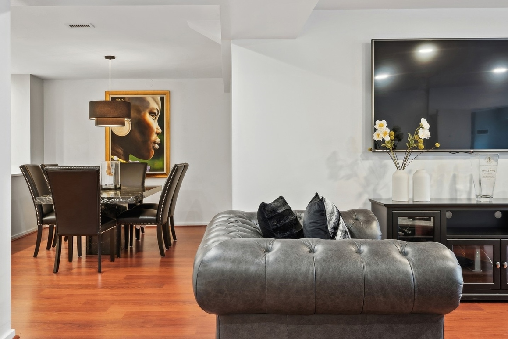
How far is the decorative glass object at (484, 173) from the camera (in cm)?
389.1
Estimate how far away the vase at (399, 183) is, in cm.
393.6
